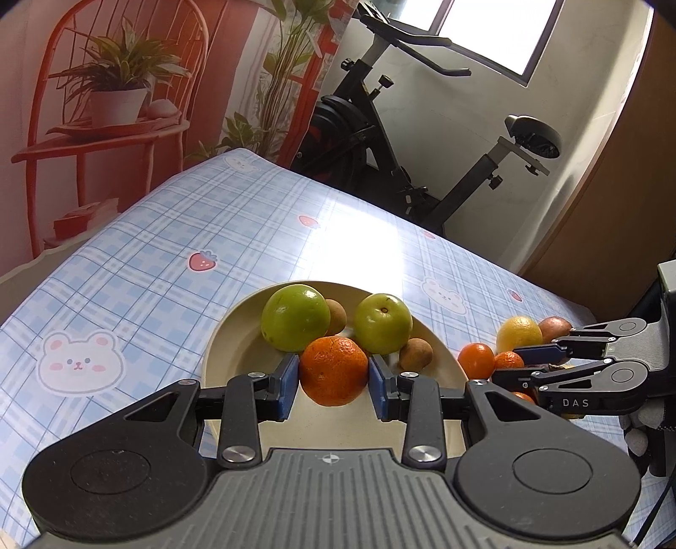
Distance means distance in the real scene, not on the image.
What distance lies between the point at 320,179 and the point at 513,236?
0.861 m

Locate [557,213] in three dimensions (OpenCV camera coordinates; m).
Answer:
(0.610, -0.194, 0.669)

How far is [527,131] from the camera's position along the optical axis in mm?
701

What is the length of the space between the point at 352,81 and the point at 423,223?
60.3 centimetres

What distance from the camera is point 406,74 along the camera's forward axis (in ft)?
3.711

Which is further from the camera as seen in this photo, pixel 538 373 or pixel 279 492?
pixel 538 373

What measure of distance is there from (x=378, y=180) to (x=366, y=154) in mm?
120

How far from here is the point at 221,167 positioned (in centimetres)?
42.1

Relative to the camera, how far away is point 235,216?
336mm

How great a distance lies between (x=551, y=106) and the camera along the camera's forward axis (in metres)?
0.867

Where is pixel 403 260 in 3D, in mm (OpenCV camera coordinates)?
(93, -31, 396)

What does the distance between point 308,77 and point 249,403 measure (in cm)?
108.6

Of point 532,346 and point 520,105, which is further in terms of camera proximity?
point 520,105

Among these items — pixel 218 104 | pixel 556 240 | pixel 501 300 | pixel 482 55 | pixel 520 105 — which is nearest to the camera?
pixel 501 300

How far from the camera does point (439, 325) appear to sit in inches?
12.53

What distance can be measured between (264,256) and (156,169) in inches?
23.82

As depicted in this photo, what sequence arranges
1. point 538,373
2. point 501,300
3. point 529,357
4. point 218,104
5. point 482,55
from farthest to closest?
point 482,55 > point 218,104 > point 501,300 > point 529,357 > point 538,373

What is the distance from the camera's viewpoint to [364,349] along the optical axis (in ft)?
0.781

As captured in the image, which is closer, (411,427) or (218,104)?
(411,427)

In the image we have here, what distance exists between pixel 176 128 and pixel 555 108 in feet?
4.393

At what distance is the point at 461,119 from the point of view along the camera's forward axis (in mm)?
1105

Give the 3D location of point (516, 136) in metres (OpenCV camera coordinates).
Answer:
(0.575, -0.461, 0.770)

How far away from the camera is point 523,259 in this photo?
0.775m
